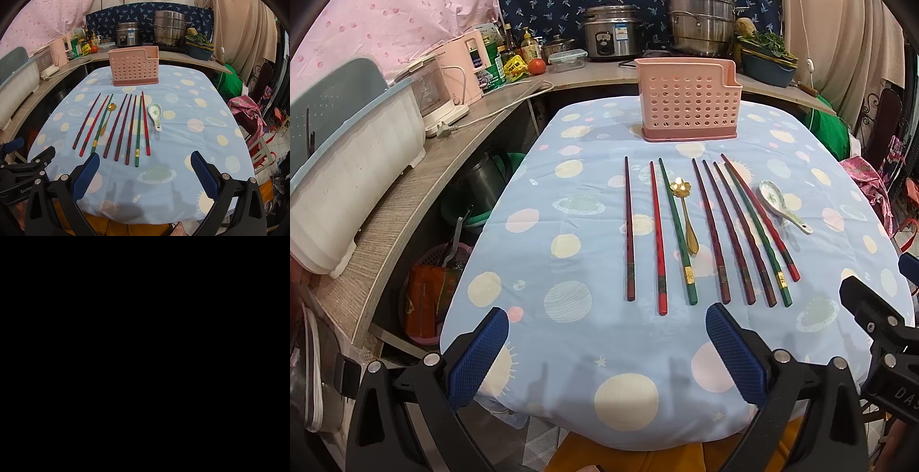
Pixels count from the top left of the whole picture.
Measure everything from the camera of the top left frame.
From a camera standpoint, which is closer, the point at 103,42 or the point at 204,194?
the point at 204,194

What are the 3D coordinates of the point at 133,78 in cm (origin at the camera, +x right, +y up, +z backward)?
(-4.6, 16.9, -41.3)

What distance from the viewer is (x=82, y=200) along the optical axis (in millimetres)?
155

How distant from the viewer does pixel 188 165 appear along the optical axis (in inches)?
8.26

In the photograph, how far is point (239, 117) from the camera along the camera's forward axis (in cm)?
74.2

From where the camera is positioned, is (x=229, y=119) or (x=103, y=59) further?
(x=103, y=59)

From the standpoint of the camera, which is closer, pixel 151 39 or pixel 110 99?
pixel 110 99

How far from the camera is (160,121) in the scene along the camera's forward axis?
0.295 meters

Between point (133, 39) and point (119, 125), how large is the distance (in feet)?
2.940

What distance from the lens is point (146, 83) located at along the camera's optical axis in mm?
430

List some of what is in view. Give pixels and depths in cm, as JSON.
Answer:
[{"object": "pink holder", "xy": [134, 66], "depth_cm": 37.9}, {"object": "white china spoon", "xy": [156, 115], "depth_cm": 30.8}]

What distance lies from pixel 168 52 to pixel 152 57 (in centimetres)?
45.6

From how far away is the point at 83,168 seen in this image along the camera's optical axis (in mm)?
76

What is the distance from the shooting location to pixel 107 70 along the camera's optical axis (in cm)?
56.9

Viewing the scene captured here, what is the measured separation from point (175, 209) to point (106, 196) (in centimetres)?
12.9

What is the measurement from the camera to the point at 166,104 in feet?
1.117

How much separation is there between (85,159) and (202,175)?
0.782 feet

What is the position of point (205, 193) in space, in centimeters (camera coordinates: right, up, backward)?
(11.6, -13.9, -16.4)
